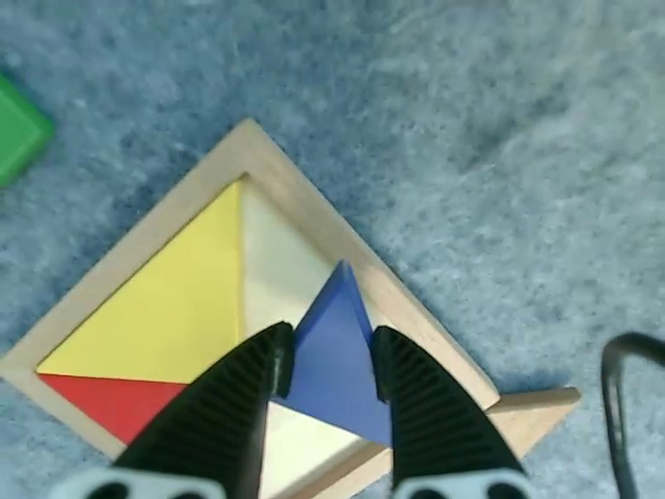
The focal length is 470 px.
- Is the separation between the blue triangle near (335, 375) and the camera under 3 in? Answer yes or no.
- no
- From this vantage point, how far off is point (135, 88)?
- 133 mm
